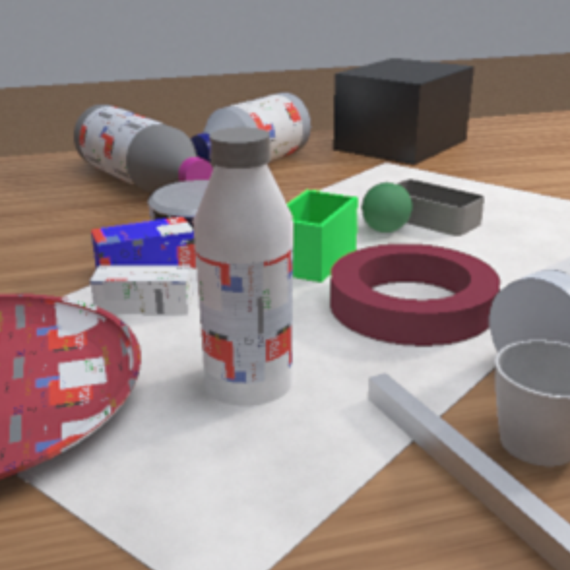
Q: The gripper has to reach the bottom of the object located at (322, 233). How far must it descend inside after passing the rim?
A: 1.6 inches.
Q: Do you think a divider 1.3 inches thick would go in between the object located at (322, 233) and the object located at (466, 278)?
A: No.
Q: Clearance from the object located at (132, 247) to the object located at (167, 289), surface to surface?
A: 1.0 inches.
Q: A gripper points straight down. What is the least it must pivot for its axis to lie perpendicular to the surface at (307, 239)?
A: 90°.
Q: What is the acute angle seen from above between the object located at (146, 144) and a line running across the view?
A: 51°.
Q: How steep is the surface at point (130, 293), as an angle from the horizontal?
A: 90°.
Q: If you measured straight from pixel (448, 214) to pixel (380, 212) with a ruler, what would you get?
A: 2.3 inches.
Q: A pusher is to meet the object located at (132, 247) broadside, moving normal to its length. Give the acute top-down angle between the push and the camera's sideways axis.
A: 68°.
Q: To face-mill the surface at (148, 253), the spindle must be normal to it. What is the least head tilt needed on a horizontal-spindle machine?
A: 0°.
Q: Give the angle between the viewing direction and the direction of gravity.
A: 65°.
